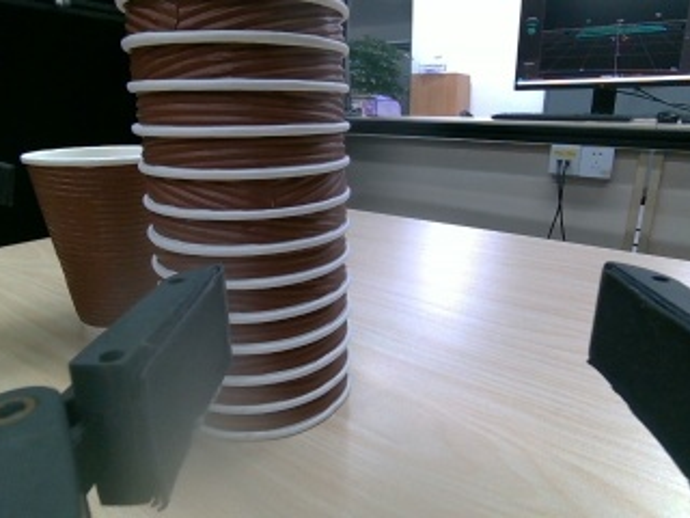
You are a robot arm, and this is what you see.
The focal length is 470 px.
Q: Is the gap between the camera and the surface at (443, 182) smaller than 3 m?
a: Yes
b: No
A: a
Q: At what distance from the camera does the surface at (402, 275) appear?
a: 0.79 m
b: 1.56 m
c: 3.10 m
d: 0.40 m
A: d
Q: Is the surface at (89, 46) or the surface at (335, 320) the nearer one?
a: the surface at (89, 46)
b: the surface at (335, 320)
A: b
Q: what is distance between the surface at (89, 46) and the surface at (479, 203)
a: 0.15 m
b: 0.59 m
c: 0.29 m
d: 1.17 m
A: d
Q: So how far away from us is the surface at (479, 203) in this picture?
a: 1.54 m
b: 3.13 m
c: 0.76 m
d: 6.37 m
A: a
